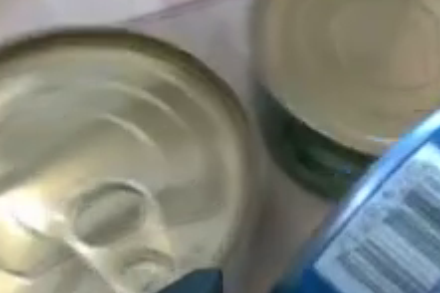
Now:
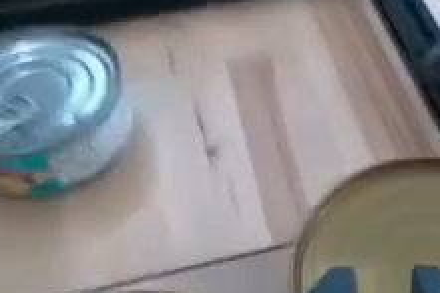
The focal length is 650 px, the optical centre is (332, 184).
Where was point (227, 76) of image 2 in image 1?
out of view
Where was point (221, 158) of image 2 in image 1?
out of view
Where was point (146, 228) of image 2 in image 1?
[30, 18]
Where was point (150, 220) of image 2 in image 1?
[33, 10]
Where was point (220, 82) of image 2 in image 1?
out of view
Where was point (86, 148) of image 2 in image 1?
out of view
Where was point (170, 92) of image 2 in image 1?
out of view
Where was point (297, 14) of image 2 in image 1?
out of view
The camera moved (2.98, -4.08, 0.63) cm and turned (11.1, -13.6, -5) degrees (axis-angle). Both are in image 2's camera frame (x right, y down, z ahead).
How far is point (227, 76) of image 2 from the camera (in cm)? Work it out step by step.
In image 1: out of view, so can't triangulate
Estimated depth ≈ 35.1 cm
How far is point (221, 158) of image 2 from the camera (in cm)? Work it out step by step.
In image 1: out of view, so can't triangulate
Estimated depth ≈ 31.4 cm
